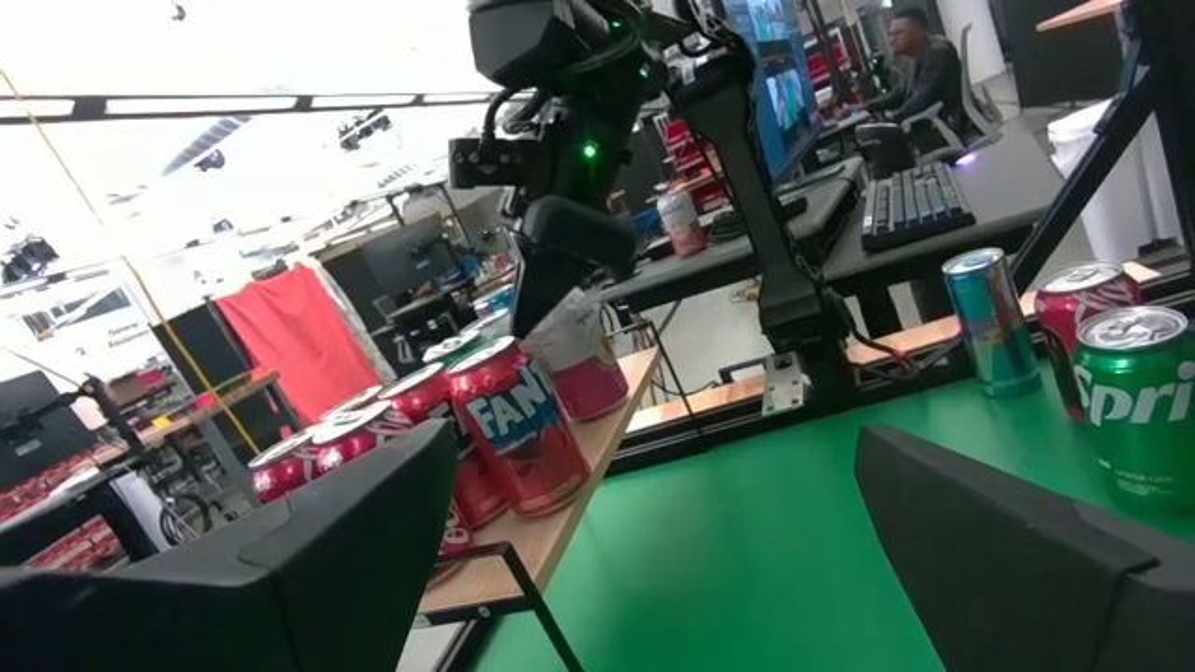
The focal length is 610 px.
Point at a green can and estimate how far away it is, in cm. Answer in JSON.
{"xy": [1134, 355], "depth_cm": 35.7}
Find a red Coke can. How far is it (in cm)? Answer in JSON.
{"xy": [1093, 288], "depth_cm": 44.3}
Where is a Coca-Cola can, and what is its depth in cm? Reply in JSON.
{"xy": [284, 465], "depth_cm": 40.3}
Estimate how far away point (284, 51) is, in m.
3.679
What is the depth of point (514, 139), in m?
0.373
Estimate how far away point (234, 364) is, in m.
4.294
